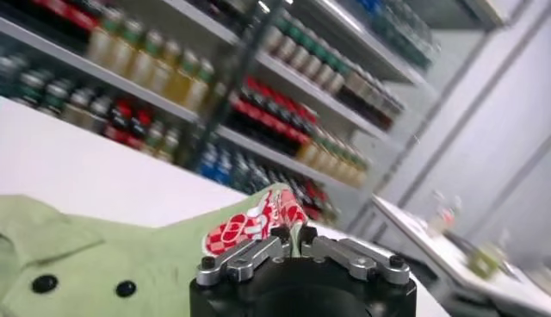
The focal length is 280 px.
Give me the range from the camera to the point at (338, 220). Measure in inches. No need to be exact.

68

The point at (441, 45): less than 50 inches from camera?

No

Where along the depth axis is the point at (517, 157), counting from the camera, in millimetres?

2558

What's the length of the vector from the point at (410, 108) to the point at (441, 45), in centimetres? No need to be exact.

42

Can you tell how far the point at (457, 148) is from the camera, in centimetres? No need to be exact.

238

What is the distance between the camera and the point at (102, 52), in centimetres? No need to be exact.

102

